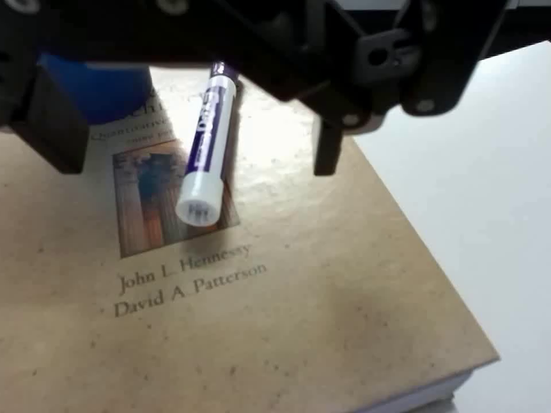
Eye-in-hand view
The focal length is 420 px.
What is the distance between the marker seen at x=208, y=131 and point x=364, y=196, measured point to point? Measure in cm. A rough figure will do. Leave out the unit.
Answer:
8
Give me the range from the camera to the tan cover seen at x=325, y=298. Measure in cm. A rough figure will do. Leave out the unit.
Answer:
16
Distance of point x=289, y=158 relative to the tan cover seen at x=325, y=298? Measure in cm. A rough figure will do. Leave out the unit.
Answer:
8
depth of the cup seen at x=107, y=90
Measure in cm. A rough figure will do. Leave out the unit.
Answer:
22
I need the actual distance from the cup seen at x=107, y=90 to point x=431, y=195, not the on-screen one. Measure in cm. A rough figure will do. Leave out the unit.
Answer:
23
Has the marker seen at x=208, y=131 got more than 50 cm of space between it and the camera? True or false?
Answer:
false
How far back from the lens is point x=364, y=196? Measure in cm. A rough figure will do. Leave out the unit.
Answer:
19
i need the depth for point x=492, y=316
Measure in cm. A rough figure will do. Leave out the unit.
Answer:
25
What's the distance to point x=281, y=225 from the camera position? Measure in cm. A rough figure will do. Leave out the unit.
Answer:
18
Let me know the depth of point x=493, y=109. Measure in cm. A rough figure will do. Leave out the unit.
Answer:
36
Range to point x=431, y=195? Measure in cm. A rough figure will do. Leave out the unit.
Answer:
31
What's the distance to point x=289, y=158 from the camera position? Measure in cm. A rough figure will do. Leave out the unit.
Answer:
21
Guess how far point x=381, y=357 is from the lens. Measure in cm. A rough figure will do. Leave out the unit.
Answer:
14
